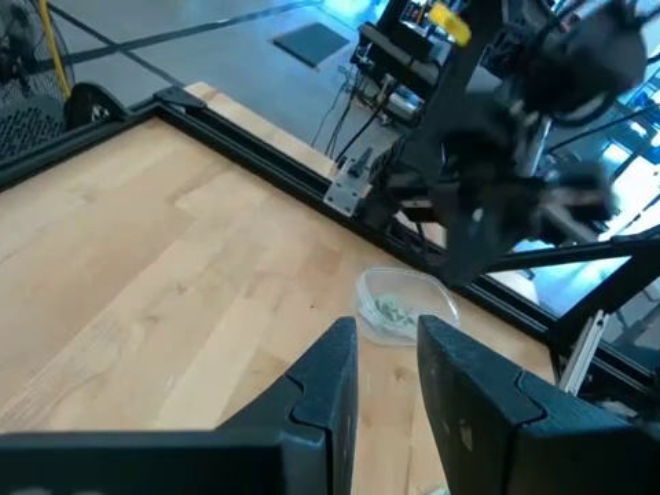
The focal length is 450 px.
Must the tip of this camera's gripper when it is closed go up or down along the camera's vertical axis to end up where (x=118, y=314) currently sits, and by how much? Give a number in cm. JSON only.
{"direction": "down", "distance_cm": 4.2}

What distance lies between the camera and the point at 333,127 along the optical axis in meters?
3.154

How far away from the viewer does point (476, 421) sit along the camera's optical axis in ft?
0.228

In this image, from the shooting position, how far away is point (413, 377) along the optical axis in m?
0.531

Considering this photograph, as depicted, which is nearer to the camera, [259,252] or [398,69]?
[259,252]

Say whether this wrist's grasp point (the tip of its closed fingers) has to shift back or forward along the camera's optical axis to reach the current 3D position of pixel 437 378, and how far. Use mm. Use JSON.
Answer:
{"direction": "back", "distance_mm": 22}

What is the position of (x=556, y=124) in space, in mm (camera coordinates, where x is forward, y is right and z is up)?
(362, 187, 102)

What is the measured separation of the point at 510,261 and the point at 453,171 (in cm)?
33.7

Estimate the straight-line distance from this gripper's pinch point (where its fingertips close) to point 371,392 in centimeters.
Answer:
40.3

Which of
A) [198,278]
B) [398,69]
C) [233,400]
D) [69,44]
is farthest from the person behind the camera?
[69,44]

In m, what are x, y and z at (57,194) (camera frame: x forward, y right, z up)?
(0.482, -0.292, 0.056)

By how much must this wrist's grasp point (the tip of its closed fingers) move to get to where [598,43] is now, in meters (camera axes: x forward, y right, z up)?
(0.207, 0.182, 0.169)

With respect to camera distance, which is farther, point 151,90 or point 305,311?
point 151,90

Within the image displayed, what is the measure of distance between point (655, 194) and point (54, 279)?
424.5cm

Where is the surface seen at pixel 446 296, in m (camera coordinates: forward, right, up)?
(0.676, 0.178, -0.075)

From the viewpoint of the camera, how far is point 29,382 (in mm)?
340

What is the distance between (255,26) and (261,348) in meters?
4.014

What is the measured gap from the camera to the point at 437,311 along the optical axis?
0.645 meters

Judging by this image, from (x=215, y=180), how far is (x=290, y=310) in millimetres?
229

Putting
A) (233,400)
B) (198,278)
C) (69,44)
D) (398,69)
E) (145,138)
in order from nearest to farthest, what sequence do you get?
(233,400) → (198,278) → (145,138) → (398,69) → (69,44)

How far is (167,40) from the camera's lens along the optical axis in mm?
2920

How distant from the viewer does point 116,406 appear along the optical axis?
0.356 metres

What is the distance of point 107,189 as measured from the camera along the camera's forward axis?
52.2 centimetres

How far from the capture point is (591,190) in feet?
1.047

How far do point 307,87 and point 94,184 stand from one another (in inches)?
124.70

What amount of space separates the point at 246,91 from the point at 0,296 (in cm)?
277.2

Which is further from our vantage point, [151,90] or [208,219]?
[151,90]
